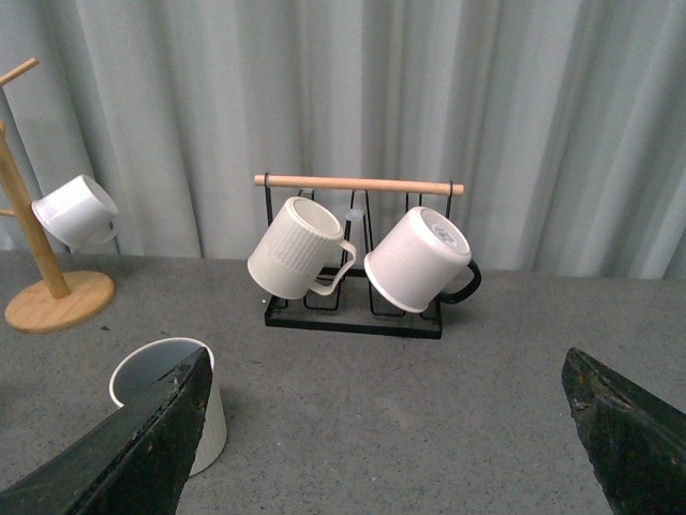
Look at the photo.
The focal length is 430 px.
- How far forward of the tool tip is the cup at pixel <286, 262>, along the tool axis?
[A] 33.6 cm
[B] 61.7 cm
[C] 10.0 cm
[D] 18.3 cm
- A
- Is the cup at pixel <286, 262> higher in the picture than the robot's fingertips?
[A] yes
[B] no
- A
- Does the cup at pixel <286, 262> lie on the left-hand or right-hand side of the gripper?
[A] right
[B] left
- B
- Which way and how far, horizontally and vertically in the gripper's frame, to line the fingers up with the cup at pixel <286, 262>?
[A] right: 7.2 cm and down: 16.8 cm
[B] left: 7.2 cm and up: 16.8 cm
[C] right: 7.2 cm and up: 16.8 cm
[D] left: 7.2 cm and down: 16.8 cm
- D
